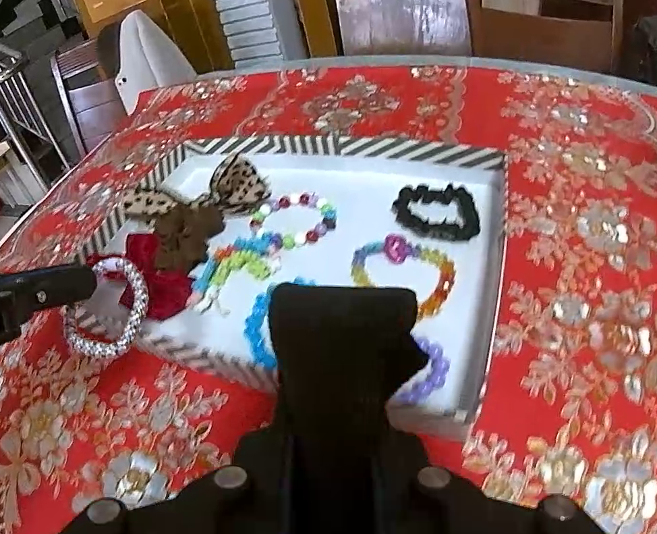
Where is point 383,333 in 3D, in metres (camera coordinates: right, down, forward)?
(0.015, 0.018, 0.111)

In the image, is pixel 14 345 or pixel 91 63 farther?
pixel 91 63

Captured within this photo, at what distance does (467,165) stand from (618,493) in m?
0.269

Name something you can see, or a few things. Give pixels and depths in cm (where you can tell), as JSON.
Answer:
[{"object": "bracelet", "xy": [106, 316]}, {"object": "tray", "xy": [343, 146], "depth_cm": 36.1}, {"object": "black velvet jewelry stand", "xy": [334, 368], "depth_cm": 10.7}]

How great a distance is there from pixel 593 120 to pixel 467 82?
17.8 centimetres

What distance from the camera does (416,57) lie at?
0.607 m

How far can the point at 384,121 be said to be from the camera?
448 millimetres

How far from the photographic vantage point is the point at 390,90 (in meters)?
0.511

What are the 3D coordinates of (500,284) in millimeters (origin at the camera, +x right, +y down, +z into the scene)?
(95, 9, 215)

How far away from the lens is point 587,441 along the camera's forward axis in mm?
177

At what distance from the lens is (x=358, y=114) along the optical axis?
47.1 cm

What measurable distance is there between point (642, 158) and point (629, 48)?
54.1cm

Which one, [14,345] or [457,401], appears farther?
[14,345]

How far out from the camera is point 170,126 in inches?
22.63

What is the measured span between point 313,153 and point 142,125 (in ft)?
1.319

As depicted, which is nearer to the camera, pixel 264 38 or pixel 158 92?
pixel 158 92

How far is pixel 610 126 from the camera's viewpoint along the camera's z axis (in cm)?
38.3

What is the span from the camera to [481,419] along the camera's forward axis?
20.2 cm
